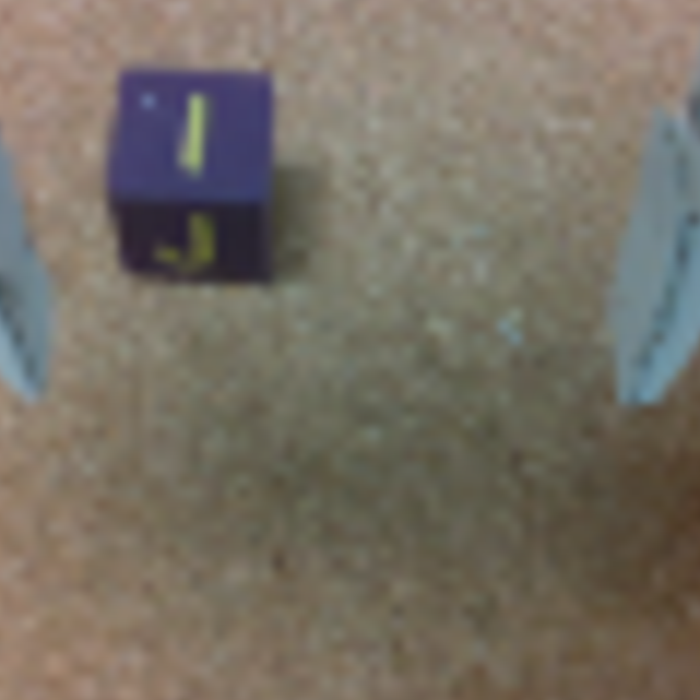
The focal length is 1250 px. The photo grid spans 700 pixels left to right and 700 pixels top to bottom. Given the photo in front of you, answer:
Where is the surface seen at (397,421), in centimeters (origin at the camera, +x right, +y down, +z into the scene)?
(1.1, 1.6, 28.2)

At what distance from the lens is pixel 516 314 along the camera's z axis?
11.62 inches

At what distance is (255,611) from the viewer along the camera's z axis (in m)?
0.261

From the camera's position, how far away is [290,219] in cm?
30.4

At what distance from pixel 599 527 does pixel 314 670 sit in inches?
2.71

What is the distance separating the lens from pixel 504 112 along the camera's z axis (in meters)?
0.322

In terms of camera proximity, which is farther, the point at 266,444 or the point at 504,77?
the point at 504,77

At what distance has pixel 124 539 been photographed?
0.875 feet

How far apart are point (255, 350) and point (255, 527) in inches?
1.68

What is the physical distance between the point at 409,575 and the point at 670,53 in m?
0.161

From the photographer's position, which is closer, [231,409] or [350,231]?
[231,409]

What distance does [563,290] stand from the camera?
299 millimetres

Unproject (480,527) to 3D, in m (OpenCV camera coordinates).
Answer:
(0.028, 0.039, 0.271)

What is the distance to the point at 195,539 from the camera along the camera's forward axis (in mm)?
267

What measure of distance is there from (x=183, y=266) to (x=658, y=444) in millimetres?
115

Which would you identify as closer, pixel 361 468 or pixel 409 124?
pixel 361 468

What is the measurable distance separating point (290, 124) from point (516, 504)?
11.3cm

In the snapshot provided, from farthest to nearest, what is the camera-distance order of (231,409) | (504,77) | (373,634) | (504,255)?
(504,77)
(504,255)
(231,409)
(373,634)

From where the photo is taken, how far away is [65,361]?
0.933 feet

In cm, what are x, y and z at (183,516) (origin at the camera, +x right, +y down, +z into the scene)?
(-3.6, 3.6, 26.9)

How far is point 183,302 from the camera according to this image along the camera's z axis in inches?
11.52

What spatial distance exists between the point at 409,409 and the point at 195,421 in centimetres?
4.8

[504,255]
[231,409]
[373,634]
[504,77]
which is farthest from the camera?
[504,77]
